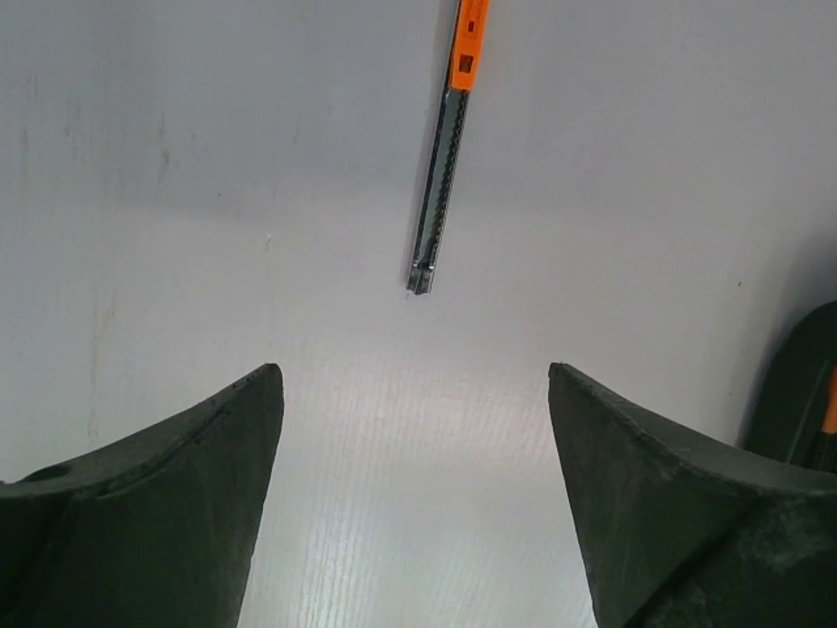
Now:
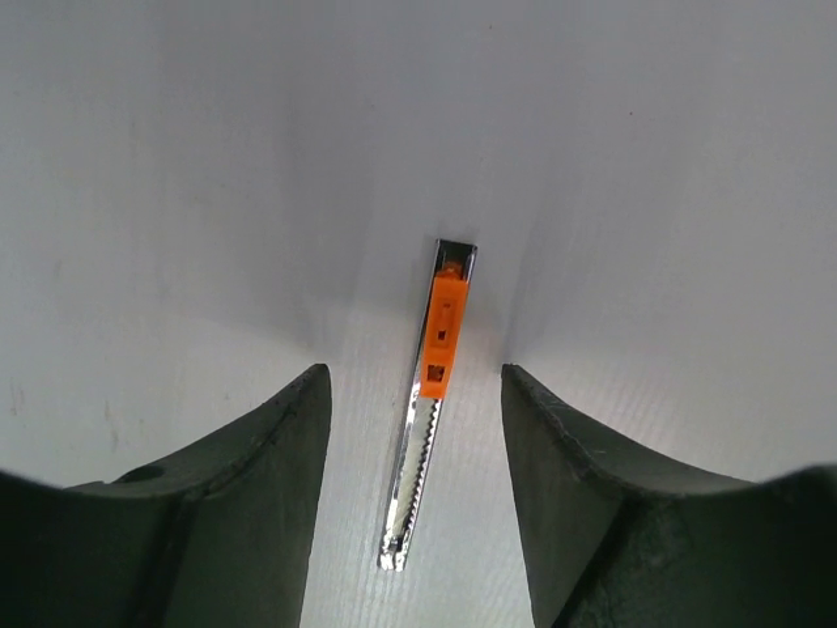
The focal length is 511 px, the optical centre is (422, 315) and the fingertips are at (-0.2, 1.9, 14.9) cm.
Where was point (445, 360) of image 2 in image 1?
[473, 49]
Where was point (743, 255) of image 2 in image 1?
out of view
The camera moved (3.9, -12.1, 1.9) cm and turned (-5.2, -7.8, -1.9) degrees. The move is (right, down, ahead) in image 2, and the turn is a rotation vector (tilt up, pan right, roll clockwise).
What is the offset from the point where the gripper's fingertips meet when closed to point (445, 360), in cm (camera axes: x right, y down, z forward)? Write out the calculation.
In image 1: (473, 49)
Lens distortion: small
With the camera's turn undone = (473, 49) rotated by (5.2, 7.8, 1.9) degrees = (560, -18)
Shift in y = -18 − 360 = -378 px
Pixels from centre = -18 − 315 = -333 px
Depth = (focal length × move down − pixels from centre × move ahead) / shift = (511 × (-12.1) − (-333) × 1.9) / (-378) = (-6183.1 − (-632.7)) / (-378) = -5550.4 / (-378) = 14.7 cm
Right of the camera = (x − centre x) × depth / focal length = (445 − 422) × 14.7 / 511 = 0.7 cm
Down from the camera = (y − centre y) × depth / focal length = (360 − 315) × 14.7 / 511 = 1.3 cm
From the fingertips = (right, down, depth) − fingertips = (0.7, 1.3, 14.7) − (-0.2, 1.9, 14.9) = (0.9, -0.6, -0.2) cm
Between the fingers? yes
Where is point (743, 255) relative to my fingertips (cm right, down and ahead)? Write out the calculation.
In image 1: out of view, so can't triangulate
Depth ≈ 13.6 cm
Right of the camera ≈ 8.7 cm
Down from the camera ≈ -1.6 cm
From the fingertips = (right, down, depth) − fingertips = (8.7, -1.6, 13.6) − (-0.2, 1.9, 14.9) = (8.9, -3.5, -1.3) cm
Between the fingers? no
